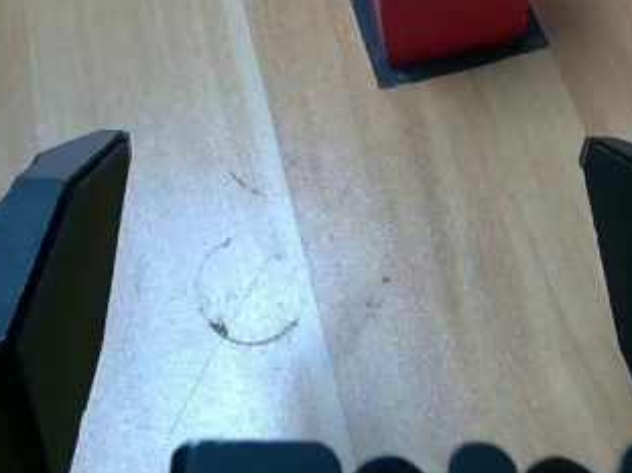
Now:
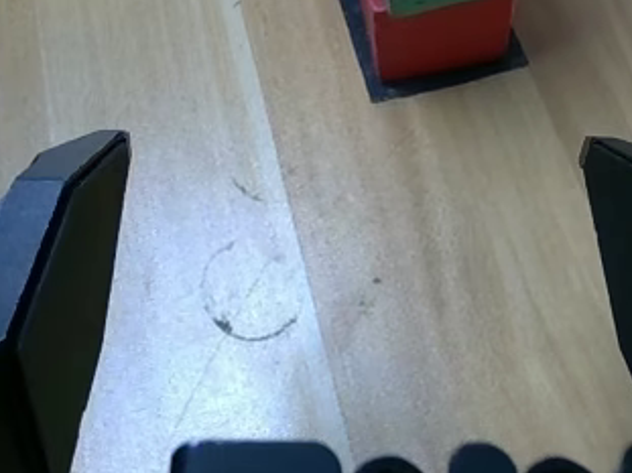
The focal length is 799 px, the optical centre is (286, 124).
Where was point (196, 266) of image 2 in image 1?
[190, 266]
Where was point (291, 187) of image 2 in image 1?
[293, 180]
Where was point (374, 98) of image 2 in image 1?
[383, 83]
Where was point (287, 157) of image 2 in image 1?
[288, 147]
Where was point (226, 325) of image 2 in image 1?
[222, 329]
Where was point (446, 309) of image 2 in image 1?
[461, 311]
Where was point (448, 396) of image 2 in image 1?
[463, 406]
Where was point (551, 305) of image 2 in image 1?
[577, 306]
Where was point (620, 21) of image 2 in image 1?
out of view
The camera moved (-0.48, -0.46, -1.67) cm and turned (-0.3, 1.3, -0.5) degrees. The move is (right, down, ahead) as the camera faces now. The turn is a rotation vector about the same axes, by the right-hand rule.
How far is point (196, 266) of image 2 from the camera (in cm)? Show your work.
Match in image 1: (190, 266)
Lens distortion: small
Without the rotation = (190, 266) rotated by (0.3, -1.3, 0.5) degrees = (170, 261)
Shift in x = 170 - 196 = -26 px
Pixels from centre = 170 - 286 = -116 px
Depth = (focal length * move right - pixels from centre * move ahead) / shift = (799 * (-0.48) - (-116) * (-1.67)) / (-26) = (-383.52 - 193.72) / (-26) = -577.24 / (-26) = 22.2 cm
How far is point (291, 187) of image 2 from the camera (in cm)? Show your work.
Match in image 1: (293, 180)
Lens distortion: small
Without the rotation = (293, 180) rotated by (0.3, -1.3, 0.5) degrees = (274, 176)
Shift in x = 274 - 291 = -17 px
Pixels from centre = 274 - 286 = -12 px
Depth = (focal length * move right - pixels from centre * move ahead) / shift = (799 * (-0.48) - (-12) * (-1.67)) / (-17) = (-383.52 - 20.04) / (-17) = -403.56 / (-17) = 23.7 cm
